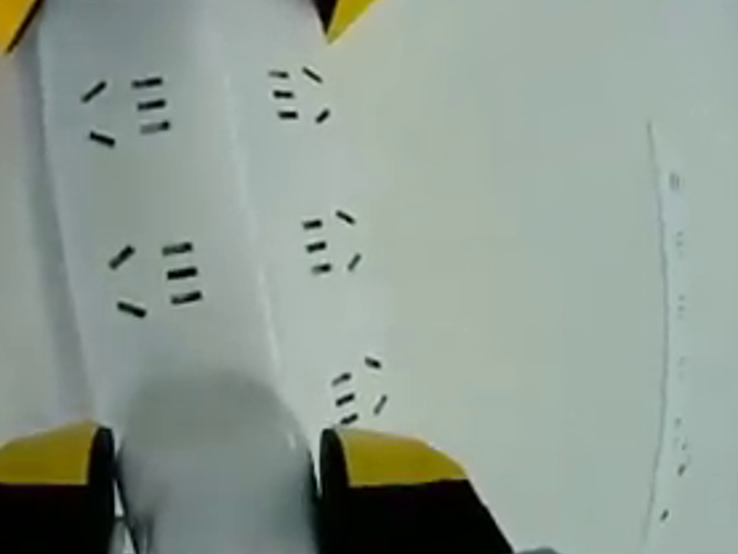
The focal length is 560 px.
Compare the depth of the point at x=539, y=312 and the point at x=350, y=115; which is closer to the camera? Answer in a sentence. Looking at the point at x=539, y=312 and the point at x=350, y=115, what sits nearer the lens is the point at x=350, y=115.
Order the point at x=499, y=17 and the point at x=289, y=374 by distance to the camera: which is closest? Answer in a sentence. Of the point at x=499, y=17 and the point at x=289, y=374, the lower depth value goes to the point at x=289, y=374.
6 centimeters — is the point at x=102, y=51 closer than that to the camera? Yes or no? No.
What's the depth to the point at x=177, y=291? Answer in a sentence. The point at x=177, y=291 lies at roughly 13.6 centimeters from the camera.
